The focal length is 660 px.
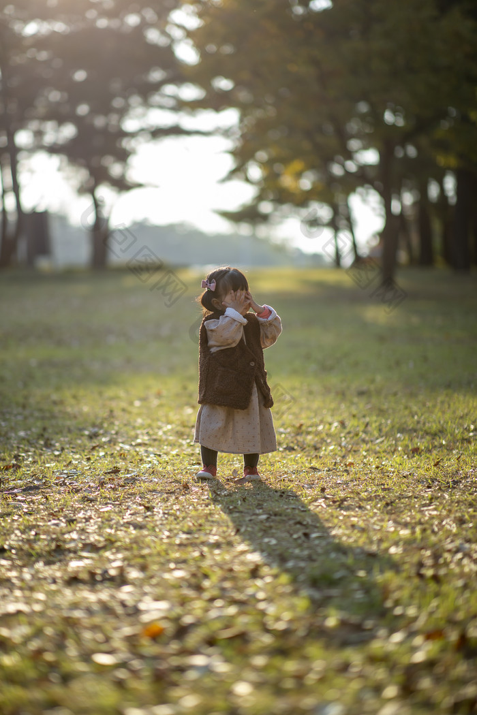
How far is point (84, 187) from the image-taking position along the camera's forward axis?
116 ft

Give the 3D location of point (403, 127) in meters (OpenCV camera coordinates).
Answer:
(4.64, -6.48, 18.67)

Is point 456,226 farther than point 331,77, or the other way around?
point 456,226

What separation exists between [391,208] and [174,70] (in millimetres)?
14269

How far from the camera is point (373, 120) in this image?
62.2 ft

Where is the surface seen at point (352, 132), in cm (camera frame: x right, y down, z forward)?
(450, -887, 2611)

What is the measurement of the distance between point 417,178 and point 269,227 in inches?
897

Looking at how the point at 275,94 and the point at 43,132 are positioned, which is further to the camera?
the point at 43,132

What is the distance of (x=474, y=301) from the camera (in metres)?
18.6

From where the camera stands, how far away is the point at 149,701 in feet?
8.55

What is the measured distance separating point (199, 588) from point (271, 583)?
1.24 ft

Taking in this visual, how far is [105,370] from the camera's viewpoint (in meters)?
11.7

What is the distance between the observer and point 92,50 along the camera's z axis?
2847 centimetres

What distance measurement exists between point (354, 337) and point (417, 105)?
24.2ft

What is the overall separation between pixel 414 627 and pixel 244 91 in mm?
22924

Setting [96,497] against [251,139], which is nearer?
[96,497]

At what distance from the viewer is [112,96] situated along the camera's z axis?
30141 millimetres

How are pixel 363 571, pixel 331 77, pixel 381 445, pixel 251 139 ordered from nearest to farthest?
1. pixel 363 571
2. pixel 381 445
3. pixel 331 77
4. pixel 251 139

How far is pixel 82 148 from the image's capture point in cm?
3075

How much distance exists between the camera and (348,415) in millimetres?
7660

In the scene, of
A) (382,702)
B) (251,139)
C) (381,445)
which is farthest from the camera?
(251,139)

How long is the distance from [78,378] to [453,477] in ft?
23.3

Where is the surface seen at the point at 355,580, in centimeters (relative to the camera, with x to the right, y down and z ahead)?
(61, 117, 346)
